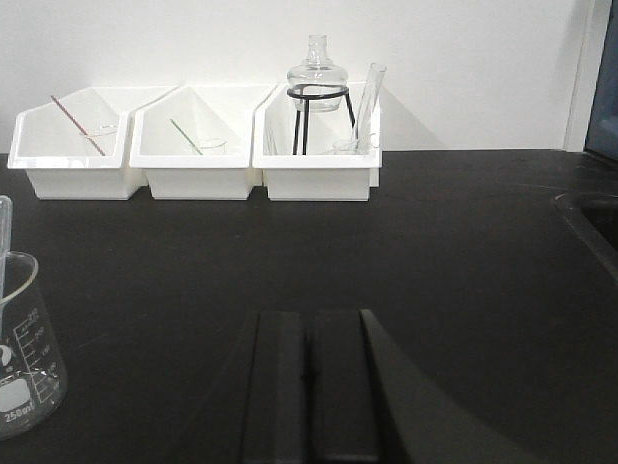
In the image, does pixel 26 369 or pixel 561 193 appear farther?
pixel 561 193

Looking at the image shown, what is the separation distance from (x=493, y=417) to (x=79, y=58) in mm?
768

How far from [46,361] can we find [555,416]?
318 mm

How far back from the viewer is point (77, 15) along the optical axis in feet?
2.44

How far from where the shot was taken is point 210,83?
77.2 centimetres

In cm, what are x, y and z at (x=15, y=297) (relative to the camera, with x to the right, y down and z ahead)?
(-16.5, 3.7, 28.1)

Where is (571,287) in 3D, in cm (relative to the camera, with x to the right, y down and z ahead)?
(22.6, 4.8, 43.0)

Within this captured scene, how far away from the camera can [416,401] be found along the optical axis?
0.08m

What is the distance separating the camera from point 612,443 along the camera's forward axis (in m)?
0.29

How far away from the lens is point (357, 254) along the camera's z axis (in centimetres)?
49.7

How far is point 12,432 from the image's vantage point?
31.0 centimetres

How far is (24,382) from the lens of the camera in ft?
1.01

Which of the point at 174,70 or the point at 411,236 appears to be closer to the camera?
the point at 411,236

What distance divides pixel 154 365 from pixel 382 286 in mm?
201

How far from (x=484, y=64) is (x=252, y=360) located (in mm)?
727

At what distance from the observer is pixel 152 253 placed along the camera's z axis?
51.6 centimetres

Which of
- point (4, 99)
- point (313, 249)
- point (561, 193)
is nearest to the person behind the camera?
point (313, 249)

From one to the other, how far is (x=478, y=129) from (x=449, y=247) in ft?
1.09

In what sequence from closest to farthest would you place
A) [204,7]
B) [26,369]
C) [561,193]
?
1. [26,369]
2. [561,193]
3. [204,7]

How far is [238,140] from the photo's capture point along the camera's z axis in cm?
78.9

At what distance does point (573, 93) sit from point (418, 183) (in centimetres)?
28.3

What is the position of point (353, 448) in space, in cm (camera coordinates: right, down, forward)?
(0.7, 3.3, 7.8)

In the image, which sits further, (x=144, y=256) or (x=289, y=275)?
(x=144, y=256)
